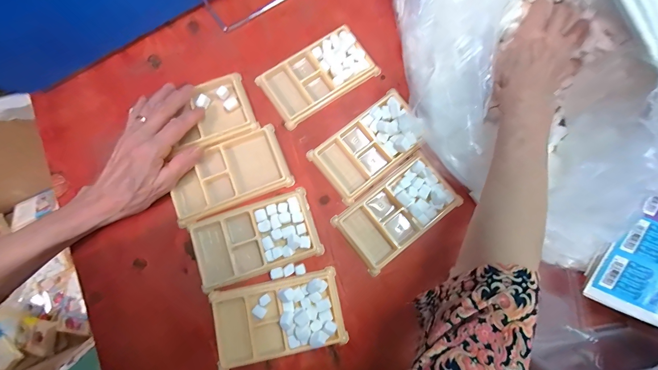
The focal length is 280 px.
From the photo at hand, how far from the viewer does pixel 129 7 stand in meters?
0.314

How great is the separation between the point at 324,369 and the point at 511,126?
1.023ft

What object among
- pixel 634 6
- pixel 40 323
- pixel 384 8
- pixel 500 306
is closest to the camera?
pixel 500 306

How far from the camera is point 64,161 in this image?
1.080 feet

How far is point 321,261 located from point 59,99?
36.3cm

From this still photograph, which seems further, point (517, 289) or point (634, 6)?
point (634, 6)

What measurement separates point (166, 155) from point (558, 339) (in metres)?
0.471

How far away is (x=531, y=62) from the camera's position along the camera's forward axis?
29.8cm

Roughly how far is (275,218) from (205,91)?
0.178 meters

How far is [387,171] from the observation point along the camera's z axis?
33.2cm

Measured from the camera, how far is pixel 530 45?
305mm

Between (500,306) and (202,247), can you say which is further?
(202,247)

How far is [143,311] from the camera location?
1.018 feet

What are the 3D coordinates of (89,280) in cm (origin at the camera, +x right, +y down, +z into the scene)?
(-26.3, 10.5, 30.6)

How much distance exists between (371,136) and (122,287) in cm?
33.1

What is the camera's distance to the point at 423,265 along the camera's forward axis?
12.41 inches

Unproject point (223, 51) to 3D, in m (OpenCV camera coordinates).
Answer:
(-0.133, -0.169, 0.352)

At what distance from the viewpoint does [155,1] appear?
33.3 cm

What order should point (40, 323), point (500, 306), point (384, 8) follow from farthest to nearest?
point (40, 323) → point (384, 8) → point (500, 306)

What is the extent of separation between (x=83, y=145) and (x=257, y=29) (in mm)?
258

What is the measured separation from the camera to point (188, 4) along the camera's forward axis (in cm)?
36.0

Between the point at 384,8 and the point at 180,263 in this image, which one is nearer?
the point at 180,263

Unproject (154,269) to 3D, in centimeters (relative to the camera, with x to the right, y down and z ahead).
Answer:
(-19.8, 9.6, 31.5)
